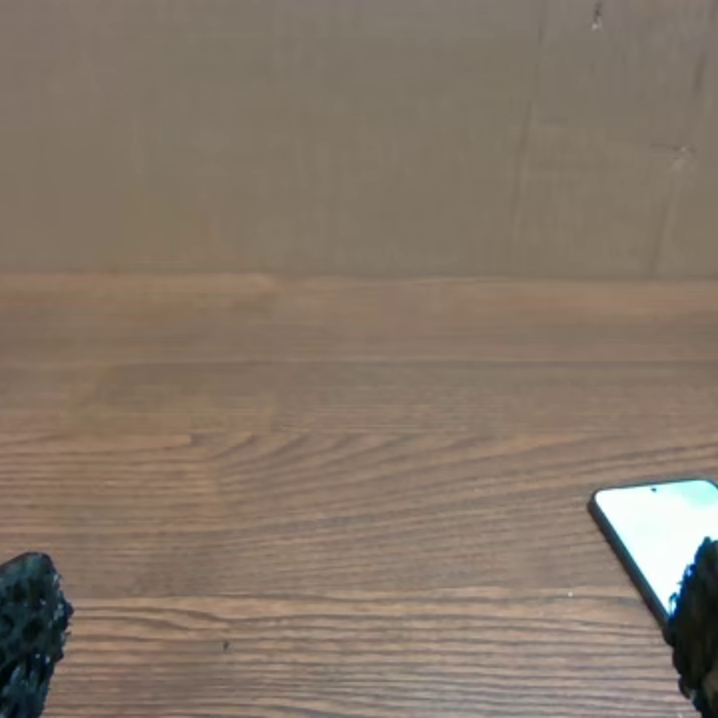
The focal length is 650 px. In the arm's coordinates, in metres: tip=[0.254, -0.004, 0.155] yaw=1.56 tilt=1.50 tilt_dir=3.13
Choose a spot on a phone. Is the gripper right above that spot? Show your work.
Phone: at (679, 527)
Where the gripper would land: below the image
Gap right in the image ≈ 0.163 m
Gap up in the image ≈ 0.181 m
Image right, in the arm's axes = (cos(yaw), sin(yaw)) = (cos(1.56), sin(1.56)) = (0.011, 1.000)
Image up, in the arm's axes = (-sin(yaw), cos(yaw)) = (-1.000, 0.011)
Move = gap right × image right + gap up × image up = 0.163 × (0.011, 1.000) + 0.181 × (-1.000, 0.011) = (-0.179, 0.165) m
Target = tip + move = (0.254, -0.004) + (-0.179, 0.165) = (0.075, 0.161) m
Distance to move = √((-0.179)² + 0.165²) = 0.243 m
Lined up (within 0.02 m)? 0.243 ≥ 0.02, so no
